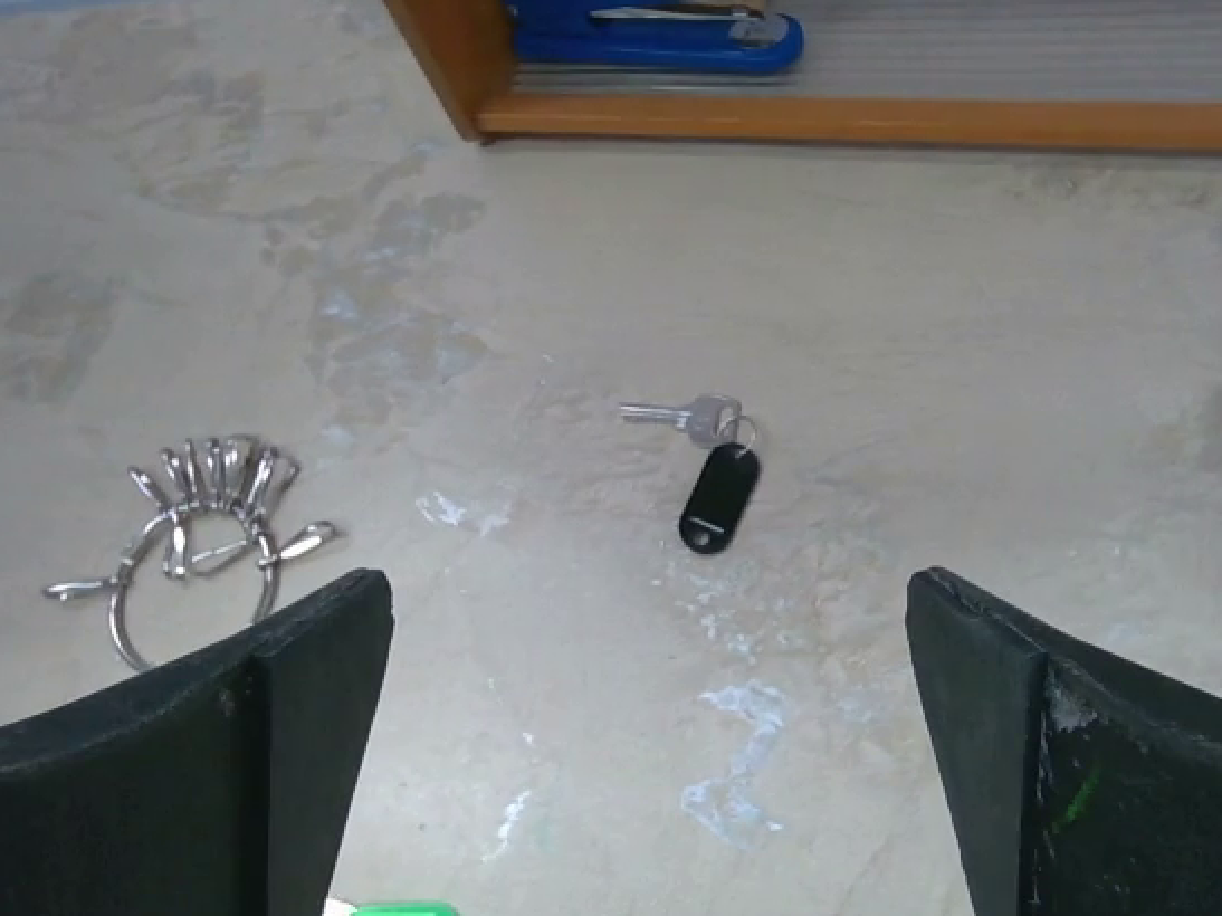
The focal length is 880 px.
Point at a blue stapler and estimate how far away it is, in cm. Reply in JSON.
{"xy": [597, 3], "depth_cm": 42.9}
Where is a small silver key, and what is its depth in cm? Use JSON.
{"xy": [711, 414], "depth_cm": 37.7}
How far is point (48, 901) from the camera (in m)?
0.066
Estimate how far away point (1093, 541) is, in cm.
32.6
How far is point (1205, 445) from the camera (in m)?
0.330
